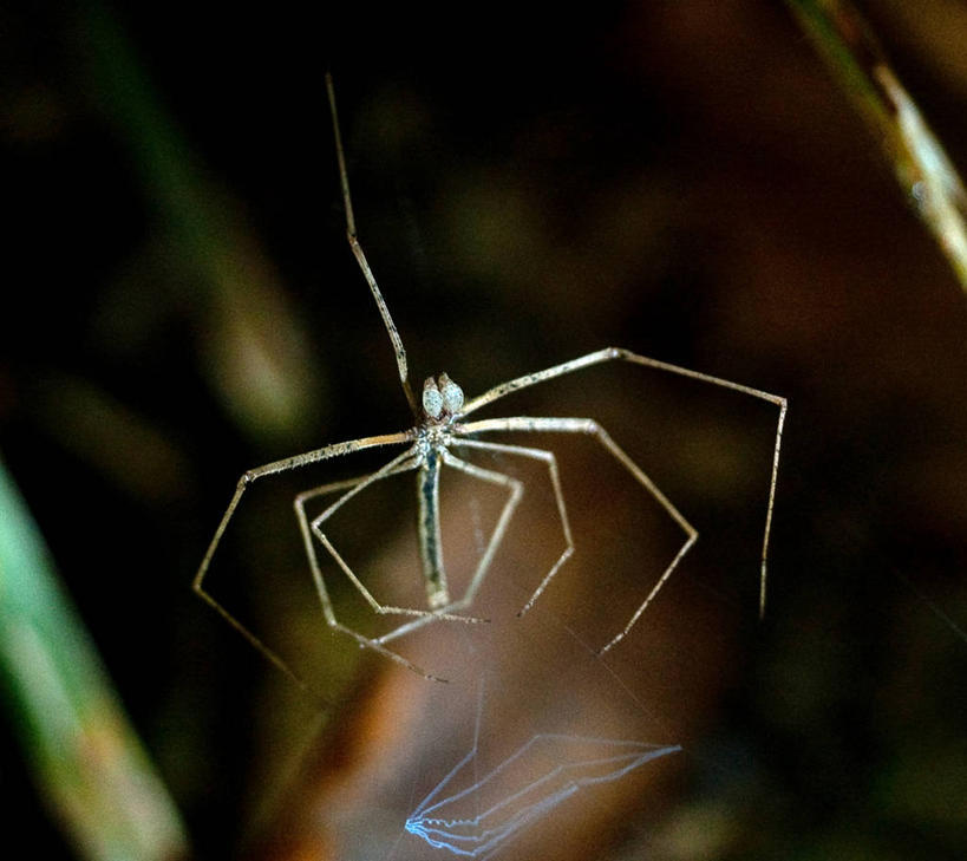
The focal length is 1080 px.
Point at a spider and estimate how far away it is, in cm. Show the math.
Pixel: (438, 452)
Opposite edges: (226, 514), (778, 429)
Size in pixels = √((778 - 226)² + (514 - 429)²) = 559 px
True size ≈ 4.2 cm
Distance from the camera = focal length · true size / size in pixels = 1080 · 4.2 / 559 = 8.1 cm
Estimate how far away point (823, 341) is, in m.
0.090
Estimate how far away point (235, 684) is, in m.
0.089
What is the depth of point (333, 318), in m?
0.095
